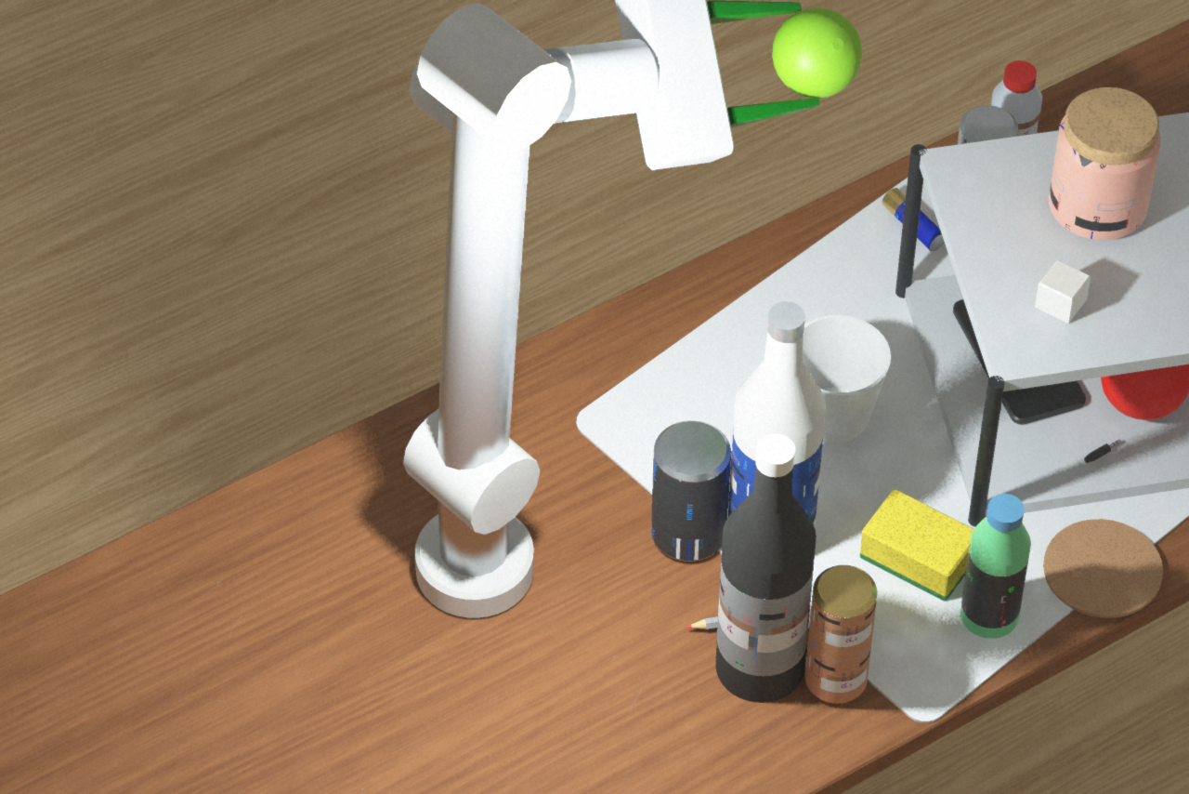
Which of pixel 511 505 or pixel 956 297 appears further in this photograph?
pixel 956 297

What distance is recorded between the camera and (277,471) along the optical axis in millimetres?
3262

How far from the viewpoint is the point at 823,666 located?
306.7 centimetres

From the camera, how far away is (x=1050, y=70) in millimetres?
4612

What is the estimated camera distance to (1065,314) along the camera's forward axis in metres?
3.110

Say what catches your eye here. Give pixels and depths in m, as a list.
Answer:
- coaster [1103,568]: 3.193 m
- plug [1100,452]: 3.249 m

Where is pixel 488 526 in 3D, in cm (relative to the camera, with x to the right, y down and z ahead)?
(-8.9, 10.8, 306.8)

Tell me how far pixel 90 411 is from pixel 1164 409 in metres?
1.489

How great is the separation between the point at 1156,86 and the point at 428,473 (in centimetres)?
92.2

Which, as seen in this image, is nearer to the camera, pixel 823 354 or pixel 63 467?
pixel 823 354

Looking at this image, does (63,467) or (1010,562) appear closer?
(1010,562)

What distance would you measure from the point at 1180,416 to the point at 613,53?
2.196ft

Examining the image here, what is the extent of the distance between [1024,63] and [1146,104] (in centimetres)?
31.7

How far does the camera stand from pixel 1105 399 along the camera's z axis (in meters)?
3.296

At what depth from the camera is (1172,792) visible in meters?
3.948

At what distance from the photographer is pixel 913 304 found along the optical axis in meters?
3.364

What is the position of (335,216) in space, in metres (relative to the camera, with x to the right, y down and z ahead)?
(-0.313, -0.219, 4.453)

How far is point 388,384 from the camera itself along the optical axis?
14.077ft
